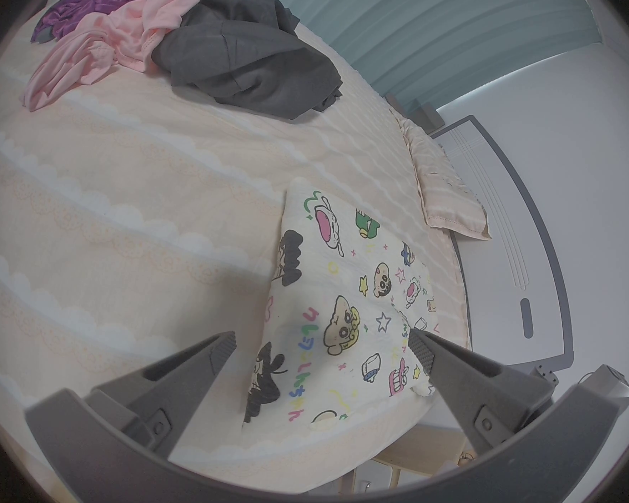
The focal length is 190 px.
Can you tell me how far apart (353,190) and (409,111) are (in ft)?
5.262

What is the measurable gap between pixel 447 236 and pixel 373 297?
755 mm

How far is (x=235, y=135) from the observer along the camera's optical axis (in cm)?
16.6

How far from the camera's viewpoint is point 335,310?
5.12 inches

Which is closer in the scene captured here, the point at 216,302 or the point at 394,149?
the point at 216,302

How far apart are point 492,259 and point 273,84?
95.5cm

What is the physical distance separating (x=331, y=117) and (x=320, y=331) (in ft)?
1.236

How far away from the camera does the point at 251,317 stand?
13.7cm

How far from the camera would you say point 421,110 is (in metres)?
1.085

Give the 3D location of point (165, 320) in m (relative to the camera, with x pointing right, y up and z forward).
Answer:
(-0.097, -0.045, 0.097)

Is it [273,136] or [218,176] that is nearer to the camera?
[218,176]

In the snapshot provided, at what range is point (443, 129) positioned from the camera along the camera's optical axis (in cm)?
95.6

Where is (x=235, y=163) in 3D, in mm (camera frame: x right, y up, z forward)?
(-77, 84, 160)

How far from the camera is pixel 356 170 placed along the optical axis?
30.8 cm

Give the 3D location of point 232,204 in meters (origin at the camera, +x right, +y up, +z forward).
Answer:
(-0.071, 0.041, 0.150)

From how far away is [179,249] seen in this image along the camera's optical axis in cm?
11.5

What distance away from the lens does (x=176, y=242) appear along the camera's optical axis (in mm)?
114

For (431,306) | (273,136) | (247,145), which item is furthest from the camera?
(431,306)

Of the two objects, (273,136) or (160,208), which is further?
(273,136)

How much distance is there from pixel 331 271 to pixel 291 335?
58 millimetres

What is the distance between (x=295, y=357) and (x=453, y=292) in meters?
0.735

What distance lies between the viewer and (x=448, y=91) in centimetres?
92.8

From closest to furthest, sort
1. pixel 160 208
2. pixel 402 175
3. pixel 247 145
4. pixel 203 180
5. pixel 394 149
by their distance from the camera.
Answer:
pixel 160 208, pixel 203 180, pixel 247 145, pixel 402 175, pixel 394 149
